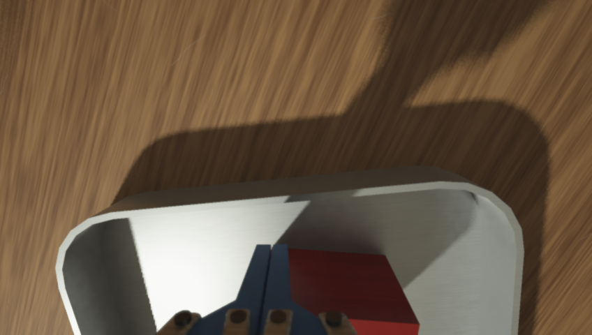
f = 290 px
pointing line of jaws within 1 inch of the block
[A] Yes
[B] No
B
Using the camera on my hand, how far up or down is the surface at x=4, y=15 from where I point?
[A] down by 4.3 inches
[B] up by 4.3 inches
B
What vertical correction in the tool frame aligns the tool tip with the surface at x=109, y=70?
[A] up by 3.2 inches
[B] down by 3.2 inches
A
Is the tray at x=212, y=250 to the gripper's left or to its right?
[A] right
[B] left
B
Along the approach direction, how far must the gripper still advance to reach the tray?
[A] 1.5 inches
[B] 1.0 inches
A
